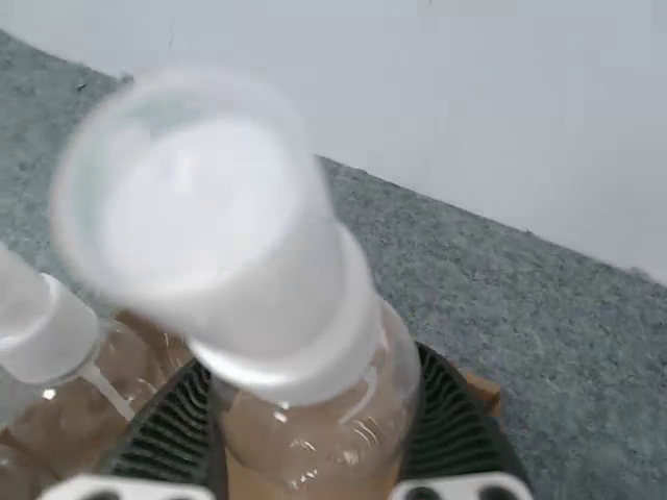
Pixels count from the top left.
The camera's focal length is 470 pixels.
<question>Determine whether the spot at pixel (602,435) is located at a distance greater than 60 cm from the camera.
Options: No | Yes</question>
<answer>No</answer>
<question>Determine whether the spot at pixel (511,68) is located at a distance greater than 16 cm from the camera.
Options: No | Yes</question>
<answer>Yes</answer>
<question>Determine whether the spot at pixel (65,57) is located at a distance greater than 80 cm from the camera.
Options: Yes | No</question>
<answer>No</answer>
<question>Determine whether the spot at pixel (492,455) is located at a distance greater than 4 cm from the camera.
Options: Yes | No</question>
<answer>Yes</answer>
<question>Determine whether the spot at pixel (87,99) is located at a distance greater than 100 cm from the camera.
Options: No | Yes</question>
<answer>No</answer>
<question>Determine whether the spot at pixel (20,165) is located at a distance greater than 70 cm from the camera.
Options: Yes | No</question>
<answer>No</answer>
